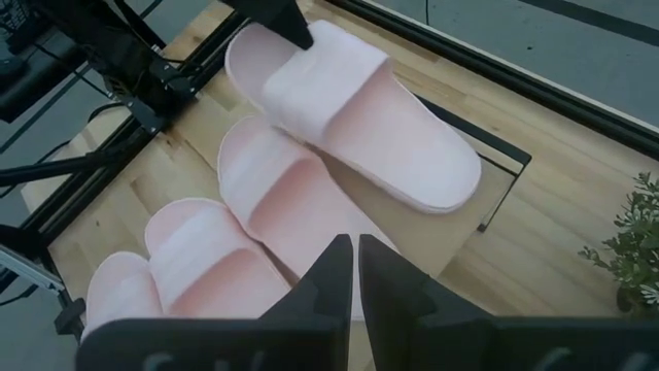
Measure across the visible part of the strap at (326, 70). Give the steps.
True span ~ 9.7 cm
Edges: (282, 127), (353, 36)
Span in pixels = sqrt((353 - 282)**2 + (127 - 36)**2) = 115 px
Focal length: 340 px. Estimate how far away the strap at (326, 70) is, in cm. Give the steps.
Depth = focal length * true span / span in pixels = 340 * 9.7 / 115 = 28.7 cm
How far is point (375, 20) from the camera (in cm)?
60.6
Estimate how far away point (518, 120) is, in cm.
46.8
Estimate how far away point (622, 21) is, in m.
1.331
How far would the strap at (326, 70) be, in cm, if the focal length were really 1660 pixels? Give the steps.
Depth = focal length * true span / span in pixels = 1660 * 9.7 / 115 = 140.0 cm
